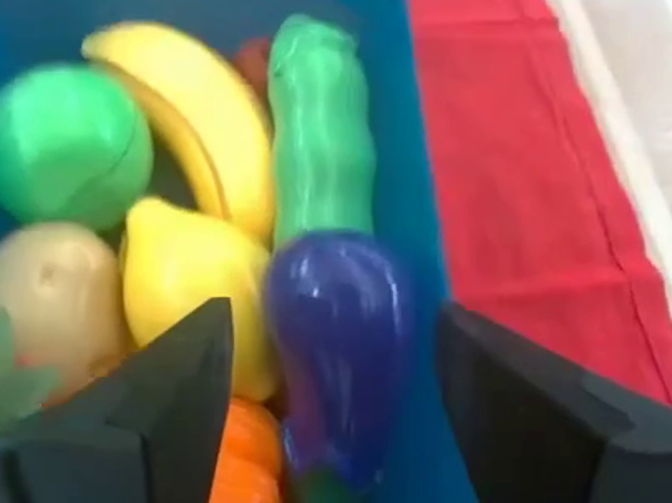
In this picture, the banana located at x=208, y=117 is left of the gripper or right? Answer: left
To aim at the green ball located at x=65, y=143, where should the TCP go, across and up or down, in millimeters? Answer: left: 68 millimeters, up: 31 millimeters
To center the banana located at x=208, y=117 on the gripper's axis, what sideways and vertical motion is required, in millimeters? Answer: left: 32 millimeters, up: 35 millimeters
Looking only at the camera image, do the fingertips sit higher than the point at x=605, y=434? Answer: yes
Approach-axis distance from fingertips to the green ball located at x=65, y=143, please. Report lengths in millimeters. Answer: 49 millimeters
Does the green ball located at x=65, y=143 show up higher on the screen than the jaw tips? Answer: yes
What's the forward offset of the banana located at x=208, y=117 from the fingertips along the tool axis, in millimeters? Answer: 72 millimeters
